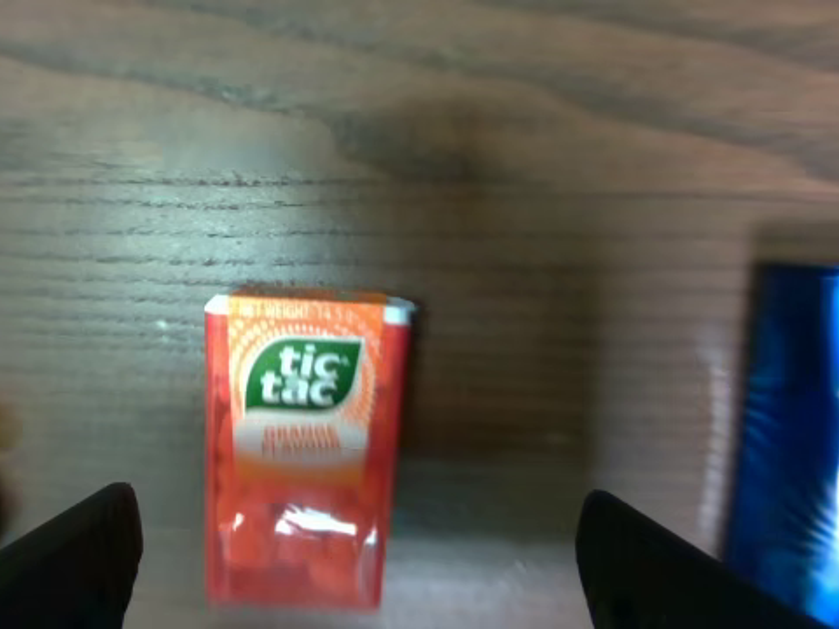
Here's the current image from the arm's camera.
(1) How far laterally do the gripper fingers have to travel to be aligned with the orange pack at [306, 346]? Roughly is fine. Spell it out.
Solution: one centimetre to the left
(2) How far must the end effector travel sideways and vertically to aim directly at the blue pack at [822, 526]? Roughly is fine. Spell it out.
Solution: eight centimetres to the right, zero centimetres down
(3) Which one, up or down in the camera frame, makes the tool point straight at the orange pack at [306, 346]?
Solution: up
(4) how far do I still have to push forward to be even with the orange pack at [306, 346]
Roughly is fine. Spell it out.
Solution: two centimetres
